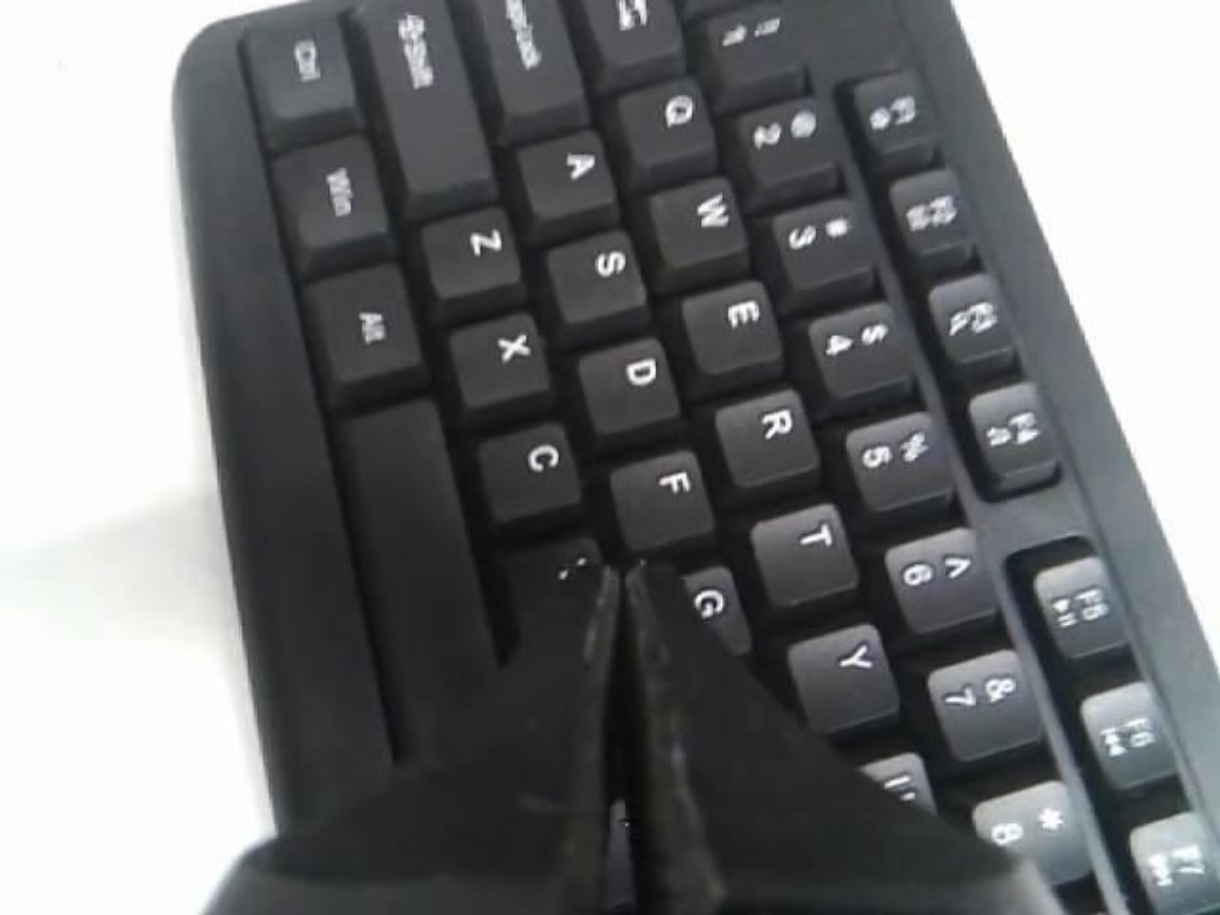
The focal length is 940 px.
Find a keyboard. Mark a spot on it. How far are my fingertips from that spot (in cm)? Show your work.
Where the fingertips would meet: at (621, 684), depth: about 12.0 cm
Keyboard: at (574, 284), depth: about 15.5 cm
Ahead = object depth - fingertip depth = 15.5 - 12.0 = 3.5 cm
Right of the fingertips: about -0.7 cm
Down from the fingertips: about -5.6 cm
Straight-line distance = sqrt(ahead^2 + right^2 + down^2) = sqrt(3.5^2 + (-0.7)^2 + (-5.6)^2) = 6.6 cm
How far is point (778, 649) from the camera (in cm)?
14.4
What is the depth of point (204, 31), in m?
0.171
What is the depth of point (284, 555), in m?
0.150
